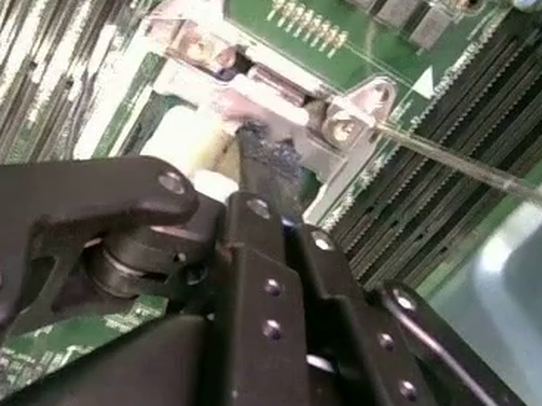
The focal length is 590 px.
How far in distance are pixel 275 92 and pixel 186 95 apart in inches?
0.93

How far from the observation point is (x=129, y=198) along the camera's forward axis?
100 millimetres

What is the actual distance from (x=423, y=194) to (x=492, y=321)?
44 mm

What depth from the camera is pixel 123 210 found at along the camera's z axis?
9.8cm

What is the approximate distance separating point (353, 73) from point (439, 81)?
0.080ft

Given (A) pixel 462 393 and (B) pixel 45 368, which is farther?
(B) pixel 45 368

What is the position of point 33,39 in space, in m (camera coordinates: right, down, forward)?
(-0.061, -0.042, 0.145)

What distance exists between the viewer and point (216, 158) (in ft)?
0.54

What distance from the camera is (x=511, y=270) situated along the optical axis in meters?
0.19

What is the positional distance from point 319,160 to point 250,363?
0.10 metres

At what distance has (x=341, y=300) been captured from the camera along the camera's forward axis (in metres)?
0.10

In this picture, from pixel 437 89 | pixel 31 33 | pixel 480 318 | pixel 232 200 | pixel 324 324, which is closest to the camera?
pixel 324 324

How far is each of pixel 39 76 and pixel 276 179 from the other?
0.07m

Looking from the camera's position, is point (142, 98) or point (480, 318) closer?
point (142, 98)

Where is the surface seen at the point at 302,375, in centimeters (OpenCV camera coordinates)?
(0.4, 2.3, 7.7)

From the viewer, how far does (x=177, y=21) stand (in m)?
0.15

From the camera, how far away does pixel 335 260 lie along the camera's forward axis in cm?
12.3

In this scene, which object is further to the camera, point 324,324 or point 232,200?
point 232,200

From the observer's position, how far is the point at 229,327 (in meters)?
0.08

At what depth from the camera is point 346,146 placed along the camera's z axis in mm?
168

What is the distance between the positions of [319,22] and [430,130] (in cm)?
4.6

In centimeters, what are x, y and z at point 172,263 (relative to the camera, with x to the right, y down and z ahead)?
(-1.9, 1.1, 11.0)

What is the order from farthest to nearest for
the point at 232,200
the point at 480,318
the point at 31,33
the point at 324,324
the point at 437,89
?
the point at 480,318, the point at 437,89, the point at 31,33, the point at 232,200, the point at 324,324
